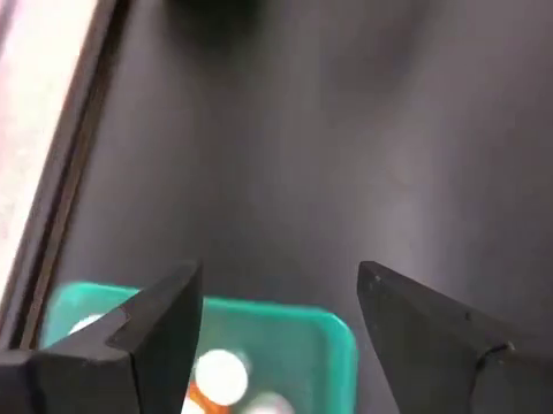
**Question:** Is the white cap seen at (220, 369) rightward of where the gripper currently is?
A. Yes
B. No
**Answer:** B

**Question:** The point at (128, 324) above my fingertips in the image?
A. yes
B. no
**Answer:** B

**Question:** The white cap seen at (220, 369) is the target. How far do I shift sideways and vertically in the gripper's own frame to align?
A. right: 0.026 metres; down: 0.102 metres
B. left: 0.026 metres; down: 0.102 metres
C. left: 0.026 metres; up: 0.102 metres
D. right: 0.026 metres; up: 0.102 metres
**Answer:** B

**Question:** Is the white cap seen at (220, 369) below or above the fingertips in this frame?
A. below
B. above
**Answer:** A

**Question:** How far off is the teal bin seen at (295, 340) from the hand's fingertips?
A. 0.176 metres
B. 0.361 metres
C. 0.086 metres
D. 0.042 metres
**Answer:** A

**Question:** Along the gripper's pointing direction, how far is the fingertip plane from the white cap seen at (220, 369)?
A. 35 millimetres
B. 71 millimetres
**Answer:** B

